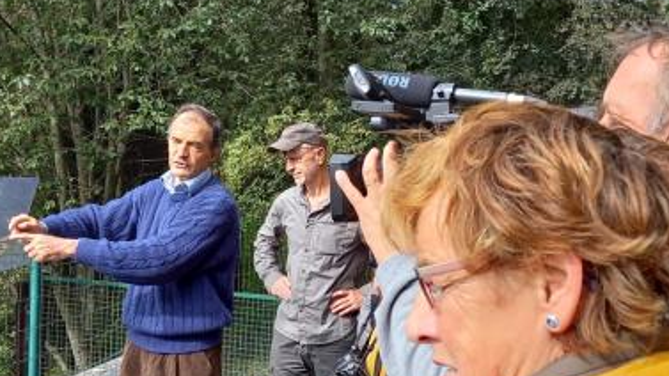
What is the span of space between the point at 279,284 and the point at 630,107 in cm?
350

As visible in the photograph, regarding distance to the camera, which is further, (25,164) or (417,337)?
(25,164)

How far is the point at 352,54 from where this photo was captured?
12.4 metres

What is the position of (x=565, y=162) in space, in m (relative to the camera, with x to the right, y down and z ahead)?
(0.26, -0.03, 0.96)

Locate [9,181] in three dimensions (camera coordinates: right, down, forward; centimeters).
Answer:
(-119, -2, 300)

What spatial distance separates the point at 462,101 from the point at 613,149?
1023mm

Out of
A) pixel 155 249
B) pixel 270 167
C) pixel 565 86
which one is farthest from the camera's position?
pixel 565 86

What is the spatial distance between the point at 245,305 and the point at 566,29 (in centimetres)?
847

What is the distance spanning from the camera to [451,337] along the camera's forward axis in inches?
39.6

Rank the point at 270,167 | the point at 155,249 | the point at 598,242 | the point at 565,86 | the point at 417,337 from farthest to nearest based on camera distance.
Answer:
the point at 565,86, the point at 270,167, the point at 155,249, the point at 417,337, the point at 598,242

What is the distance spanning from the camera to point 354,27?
11.3 meters

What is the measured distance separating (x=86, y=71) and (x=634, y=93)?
9.85 meters

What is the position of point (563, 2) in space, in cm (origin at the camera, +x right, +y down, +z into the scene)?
(356, -287, 1325)

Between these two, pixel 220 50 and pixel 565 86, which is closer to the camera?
pixel 220 50

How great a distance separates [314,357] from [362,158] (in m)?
2.63

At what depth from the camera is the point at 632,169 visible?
974mm

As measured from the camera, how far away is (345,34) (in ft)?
38.0

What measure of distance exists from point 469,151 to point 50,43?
1105 centimetres

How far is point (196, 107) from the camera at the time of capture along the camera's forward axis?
372 cm

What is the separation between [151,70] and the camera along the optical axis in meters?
10.9

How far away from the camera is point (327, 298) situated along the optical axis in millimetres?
4530

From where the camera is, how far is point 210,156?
3.61 metres
